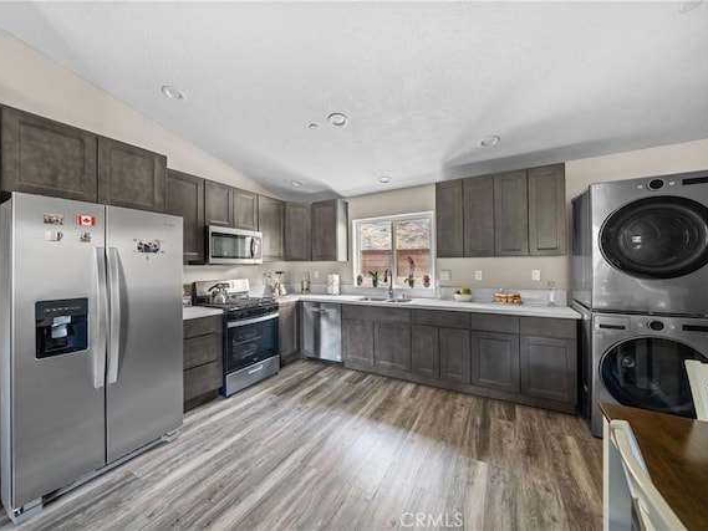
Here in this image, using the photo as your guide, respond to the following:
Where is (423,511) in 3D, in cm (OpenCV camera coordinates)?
(37, 131, 158)

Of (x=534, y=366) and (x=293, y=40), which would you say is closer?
(x=293, y=40)

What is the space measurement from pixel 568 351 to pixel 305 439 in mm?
2299

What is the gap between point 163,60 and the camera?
213 cm

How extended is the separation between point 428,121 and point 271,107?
4.57 feet

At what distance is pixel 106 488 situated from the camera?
1.70m

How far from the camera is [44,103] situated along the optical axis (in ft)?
7.22

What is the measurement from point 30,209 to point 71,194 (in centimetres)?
45

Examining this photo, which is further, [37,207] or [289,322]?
[289,322]

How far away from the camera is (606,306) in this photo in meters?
2.26

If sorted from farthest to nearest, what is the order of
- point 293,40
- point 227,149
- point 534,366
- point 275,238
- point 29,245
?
point 275,238 > point 227,149 > point 534,366 > point 293,40 > point 29,245

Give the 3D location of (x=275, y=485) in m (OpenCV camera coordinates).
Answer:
(-0.48, 1.33, 1.75)

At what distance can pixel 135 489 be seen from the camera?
170 centimetres

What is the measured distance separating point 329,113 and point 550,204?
224cm

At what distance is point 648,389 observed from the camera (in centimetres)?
217

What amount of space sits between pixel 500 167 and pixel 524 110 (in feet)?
3.06

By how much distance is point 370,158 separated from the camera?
129 inches

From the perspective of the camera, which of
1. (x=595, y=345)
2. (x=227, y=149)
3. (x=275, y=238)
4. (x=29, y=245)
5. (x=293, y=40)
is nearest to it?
(x=29, y=245)

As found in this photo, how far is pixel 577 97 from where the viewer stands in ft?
7.18

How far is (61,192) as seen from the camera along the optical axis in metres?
1.85

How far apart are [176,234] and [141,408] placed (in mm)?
1276

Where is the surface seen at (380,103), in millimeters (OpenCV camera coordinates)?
(206, -1325, 2406)

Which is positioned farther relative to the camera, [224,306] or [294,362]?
[294,362]
